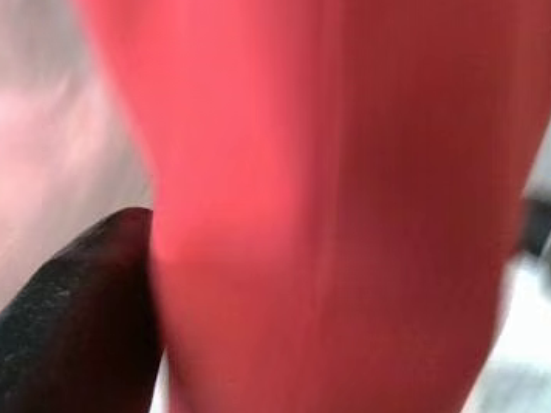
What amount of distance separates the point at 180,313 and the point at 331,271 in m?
0.02

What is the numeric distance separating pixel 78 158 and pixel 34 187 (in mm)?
36

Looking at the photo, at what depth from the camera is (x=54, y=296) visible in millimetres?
71

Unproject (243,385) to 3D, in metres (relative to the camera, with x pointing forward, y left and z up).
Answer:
(0.075, 0.004, -0.021)

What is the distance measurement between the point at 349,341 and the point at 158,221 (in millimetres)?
28

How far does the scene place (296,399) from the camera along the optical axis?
0.07 metres

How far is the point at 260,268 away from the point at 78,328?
0.066 ft

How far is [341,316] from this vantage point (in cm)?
7.3

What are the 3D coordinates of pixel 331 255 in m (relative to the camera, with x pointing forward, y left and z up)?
(0.071, -0.007, -0.006)

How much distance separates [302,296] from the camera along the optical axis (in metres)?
0.07

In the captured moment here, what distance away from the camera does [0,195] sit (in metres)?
0.45

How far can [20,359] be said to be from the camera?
0.06 m

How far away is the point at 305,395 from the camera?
74 mm

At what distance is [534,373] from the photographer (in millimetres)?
606

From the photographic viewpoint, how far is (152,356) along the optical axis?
80mm

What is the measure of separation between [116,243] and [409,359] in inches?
1.52

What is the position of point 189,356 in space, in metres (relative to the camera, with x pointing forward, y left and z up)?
(0.077, 0.010, -0.018)
